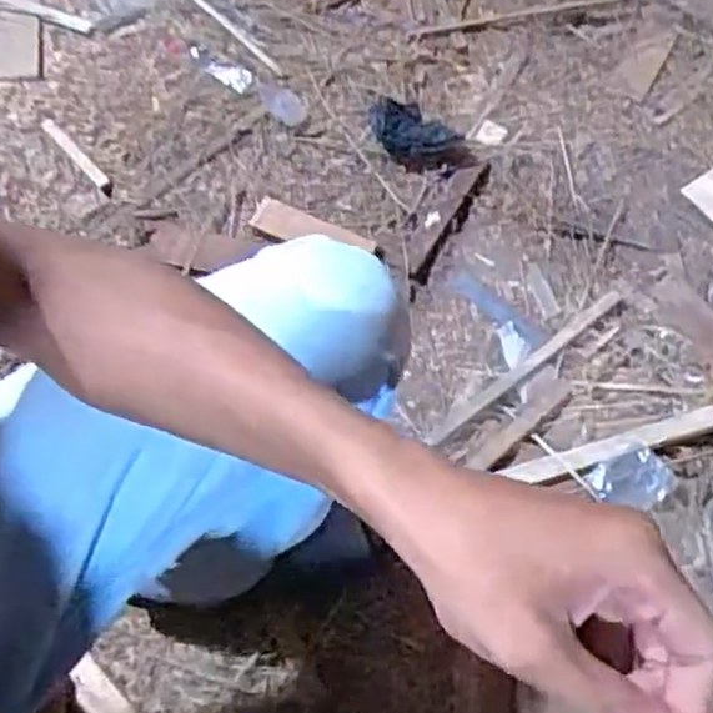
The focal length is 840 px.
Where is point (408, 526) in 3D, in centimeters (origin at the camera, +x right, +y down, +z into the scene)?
(1.9, 5.8, 29.2)

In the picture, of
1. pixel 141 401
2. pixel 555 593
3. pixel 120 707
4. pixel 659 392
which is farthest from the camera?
pixel 659 392

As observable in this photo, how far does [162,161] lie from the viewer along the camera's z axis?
3.171ft

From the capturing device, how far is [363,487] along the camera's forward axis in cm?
30.6

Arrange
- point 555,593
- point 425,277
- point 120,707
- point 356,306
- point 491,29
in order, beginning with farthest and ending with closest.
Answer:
1. point 491,29
2. point 425,277
3. point 120,707
4. point 356,306
5. point 555,593

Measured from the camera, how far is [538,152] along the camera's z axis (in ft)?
3.275

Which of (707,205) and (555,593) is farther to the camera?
(707,205)

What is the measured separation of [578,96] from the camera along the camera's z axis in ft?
3.410

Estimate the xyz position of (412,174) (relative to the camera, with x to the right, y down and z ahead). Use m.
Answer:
(0.068, -0.216, 0.994)

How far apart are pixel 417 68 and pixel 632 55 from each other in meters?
0.292

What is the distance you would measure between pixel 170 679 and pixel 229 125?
1.957ft

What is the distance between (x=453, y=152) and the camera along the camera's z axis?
3.259 feet

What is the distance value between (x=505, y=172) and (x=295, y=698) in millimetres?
616

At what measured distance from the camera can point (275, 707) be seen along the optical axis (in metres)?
0.754

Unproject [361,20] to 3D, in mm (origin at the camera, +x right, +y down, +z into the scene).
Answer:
(8, -423, 1058)

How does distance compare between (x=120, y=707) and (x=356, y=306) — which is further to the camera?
(x=120, y=707)

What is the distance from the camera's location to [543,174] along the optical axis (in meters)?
0.989

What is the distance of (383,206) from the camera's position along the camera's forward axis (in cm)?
97.9

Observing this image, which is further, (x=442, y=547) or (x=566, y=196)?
(x=566, y=196)

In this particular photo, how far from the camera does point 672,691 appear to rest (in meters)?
0.269

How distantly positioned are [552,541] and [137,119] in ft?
2.763

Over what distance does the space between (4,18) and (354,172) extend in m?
0.438

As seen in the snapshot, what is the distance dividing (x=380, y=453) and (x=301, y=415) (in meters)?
0.038
